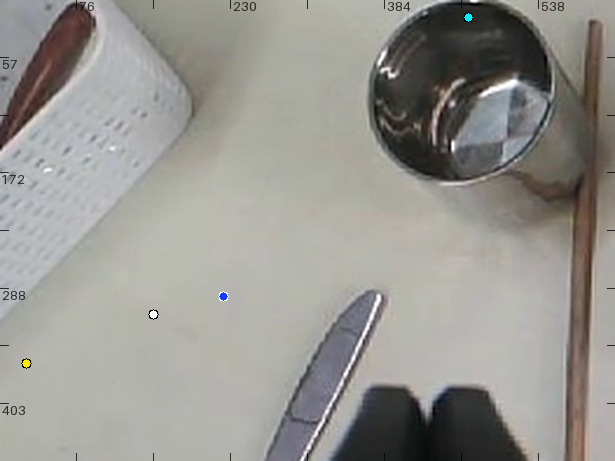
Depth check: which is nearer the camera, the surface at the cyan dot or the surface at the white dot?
The surface at the cyan dot.
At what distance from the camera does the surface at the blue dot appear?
Around 49 cm.
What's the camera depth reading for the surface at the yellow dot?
Around 53 cm.
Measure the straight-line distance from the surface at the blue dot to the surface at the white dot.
Around 3 cm.
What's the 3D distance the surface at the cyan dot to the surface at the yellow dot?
Around 26 cm.
